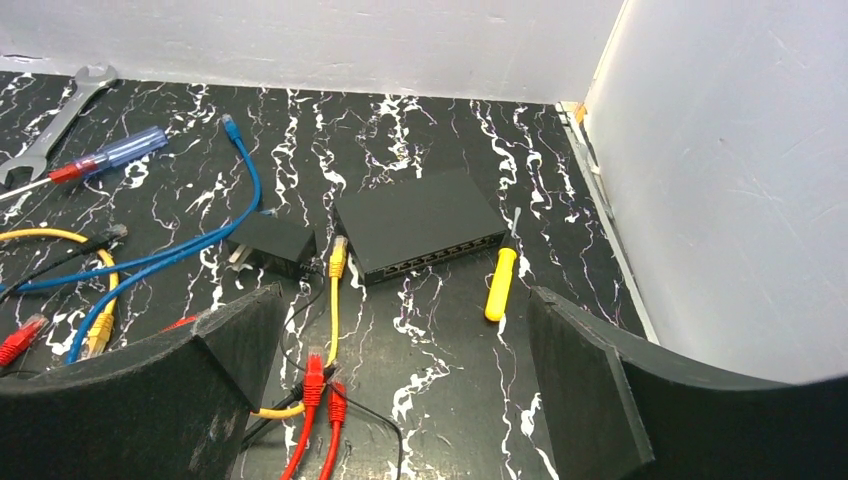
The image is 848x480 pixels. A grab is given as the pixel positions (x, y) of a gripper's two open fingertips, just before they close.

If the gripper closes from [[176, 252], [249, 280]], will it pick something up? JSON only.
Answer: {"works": true}

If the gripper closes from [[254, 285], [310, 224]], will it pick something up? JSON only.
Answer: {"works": true}

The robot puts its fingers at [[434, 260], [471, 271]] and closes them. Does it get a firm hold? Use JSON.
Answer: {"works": false, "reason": "misses"}

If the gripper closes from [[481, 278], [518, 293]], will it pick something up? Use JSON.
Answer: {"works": true}

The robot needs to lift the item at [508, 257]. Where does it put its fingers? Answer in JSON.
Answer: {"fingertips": [[480, 282], [517, 292]]}

